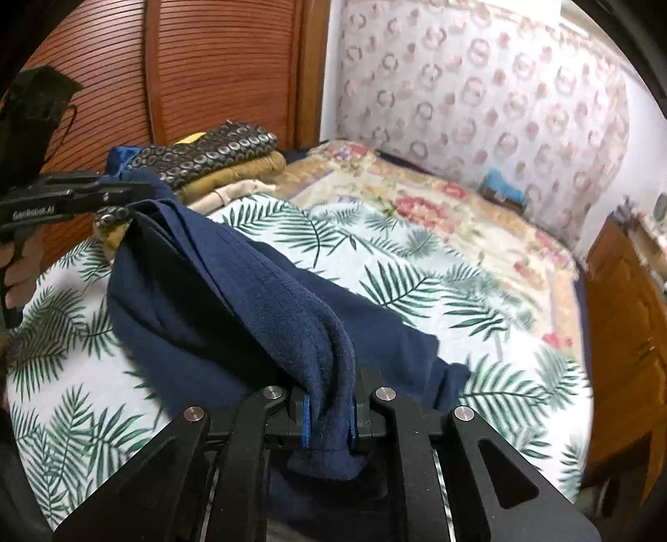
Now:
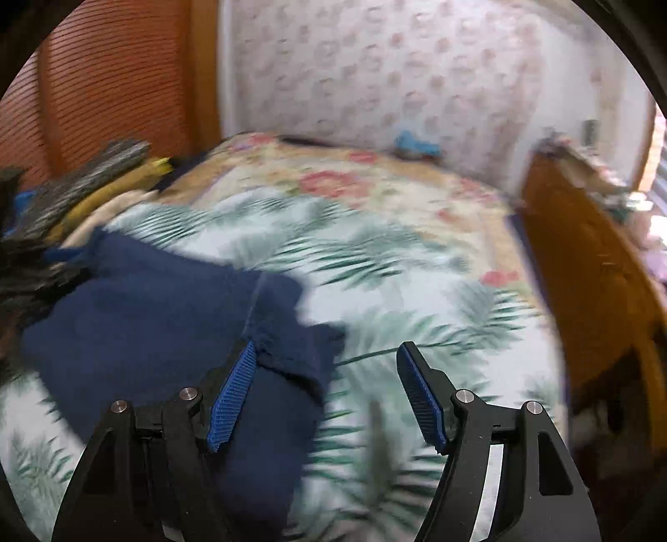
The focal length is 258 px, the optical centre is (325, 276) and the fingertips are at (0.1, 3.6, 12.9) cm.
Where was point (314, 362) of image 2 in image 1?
[451, 395]
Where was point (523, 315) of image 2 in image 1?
[581, 384]
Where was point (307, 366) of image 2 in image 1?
[446, 398]
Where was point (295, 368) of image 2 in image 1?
[434, 398]
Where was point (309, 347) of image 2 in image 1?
[450, 381]
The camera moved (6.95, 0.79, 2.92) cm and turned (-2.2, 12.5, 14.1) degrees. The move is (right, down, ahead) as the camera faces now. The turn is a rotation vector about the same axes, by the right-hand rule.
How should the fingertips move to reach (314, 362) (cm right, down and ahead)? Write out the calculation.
Match in image 1: (451, 395)
Lens distortion: too large to triangulate
Depth ~ 14.0 cm
Right of the camera ~ -0.7 cm
Down from the camera ~ 4.8 cm
Offset = (right, down, depth) - fingertips = (-0.7, 4.8, 14.0) - (0.1, 3.6, 12.9) = (-0.8, 1.2, 1.1) cm
Is that point where the fingertips would close? maybe
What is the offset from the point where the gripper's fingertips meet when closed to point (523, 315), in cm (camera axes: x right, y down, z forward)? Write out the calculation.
Match in image 1: (581, 384)
Lens distortion: too large to triangulate
Depth ~ 17.4 cm
Right of the camera ~ 17.3 cm
Down from the camera ~ 3.4 cm
Offset = (right, down, depth) - fingertips = (17.3, 3.4, 17.4) - (0.1, 3.6, 12.9) = (17.2, -0.2, 4.5) cm
Is that point where the fingertips would close? no
